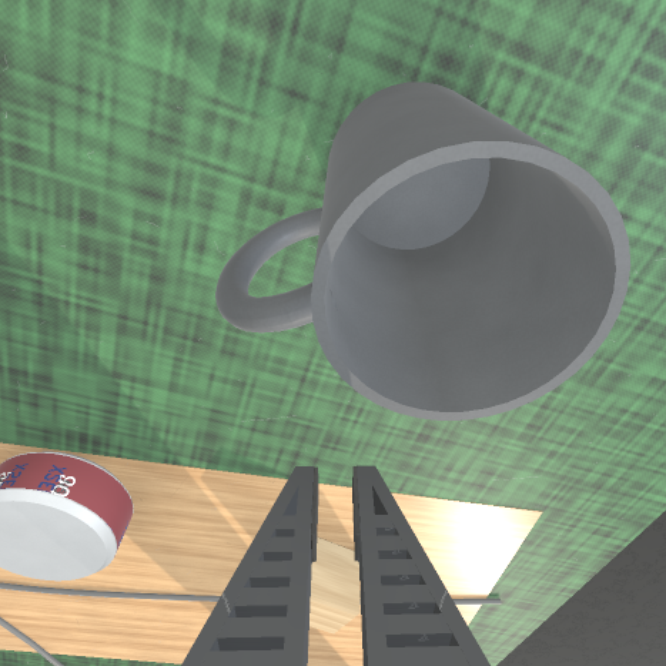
What's the depth to the mug at (445, 260)? Spell it out.
Nineteen centimetres
Find the depth of the can at (49, 516). Spell it out.
Twenty-seven centimetres
closest to cam between the point at (67, 344) and the point at (609, 19)?
The point at (609, 19)
